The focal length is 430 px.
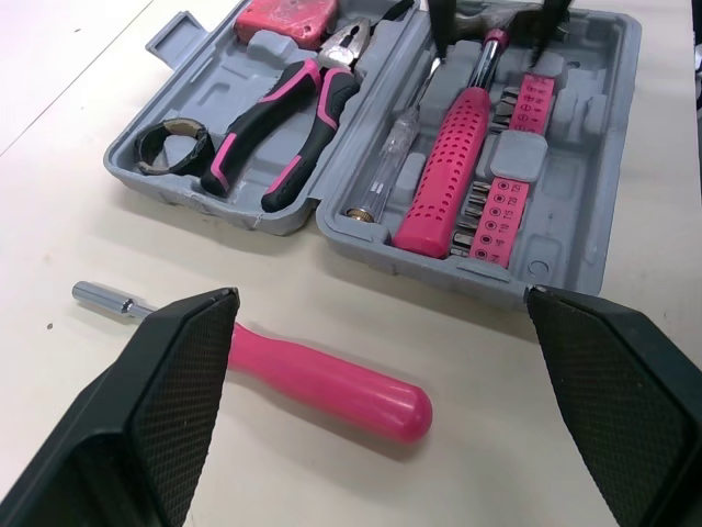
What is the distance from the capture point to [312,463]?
0.16 m

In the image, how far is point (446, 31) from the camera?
9.09 inches

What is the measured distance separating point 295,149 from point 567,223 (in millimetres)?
137

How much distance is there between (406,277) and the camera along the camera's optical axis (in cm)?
19.0

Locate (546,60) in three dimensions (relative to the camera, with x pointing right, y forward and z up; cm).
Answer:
(10.7, 23.4, 11.1)

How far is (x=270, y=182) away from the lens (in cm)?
21.7

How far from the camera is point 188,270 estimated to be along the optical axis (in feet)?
0.67

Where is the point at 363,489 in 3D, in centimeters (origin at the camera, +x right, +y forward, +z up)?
(0.4, 15.1, -7.9)

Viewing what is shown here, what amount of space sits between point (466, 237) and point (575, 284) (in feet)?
0.15

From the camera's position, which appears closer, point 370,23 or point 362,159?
point 362,159

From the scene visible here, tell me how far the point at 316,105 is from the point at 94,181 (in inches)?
5.28

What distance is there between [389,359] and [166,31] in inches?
9.14

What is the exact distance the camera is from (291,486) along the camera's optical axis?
154 millimetres

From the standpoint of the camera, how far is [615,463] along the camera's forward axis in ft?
0.22

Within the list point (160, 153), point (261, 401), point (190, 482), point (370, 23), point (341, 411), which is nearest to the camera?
point (190, 482)

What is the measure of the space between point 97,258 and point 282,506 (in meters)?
0.15

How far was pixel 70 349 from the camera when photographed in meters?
0.19

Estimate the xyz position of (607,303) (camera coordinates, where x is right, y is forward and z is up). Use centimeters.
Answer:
(4.6, 7.8, -0.7)

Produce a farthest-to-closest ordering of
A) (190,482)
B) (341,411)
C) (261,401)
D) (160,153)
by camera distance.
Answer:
(160,153), (261,401), (341,411), (190,482)

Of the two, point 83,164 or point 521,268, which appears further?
point 83,164

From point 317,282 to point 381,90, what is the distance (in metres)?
0.12

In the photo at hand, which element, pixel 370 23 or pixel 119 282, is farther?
pixel 370 23

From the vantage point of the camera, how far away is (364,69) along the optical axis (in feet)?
0.82
